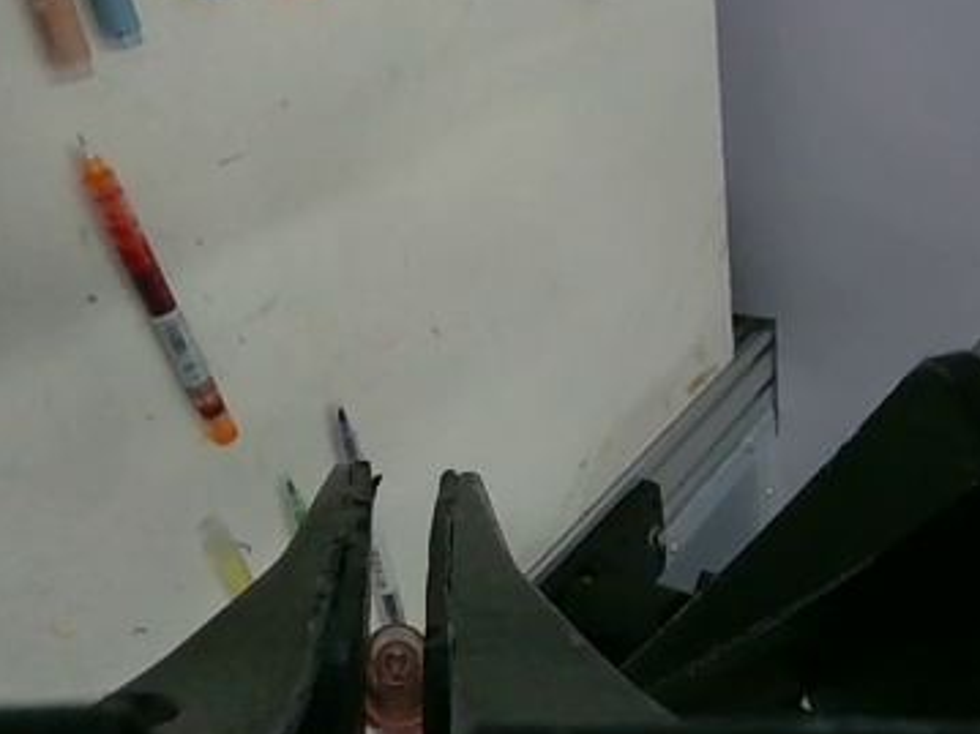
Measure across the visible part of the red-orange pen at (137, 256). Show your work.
Physical span: about 12.0 cm
Endpoints: (80, 140), (229, 444)
Span in the image = sqrt((229 - 80)^2 + (444 - 140)^2) = 339 px
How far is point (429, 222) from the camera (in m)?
0.472
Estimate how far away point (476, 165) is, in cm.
49.3
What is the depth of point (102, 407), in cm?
34.9
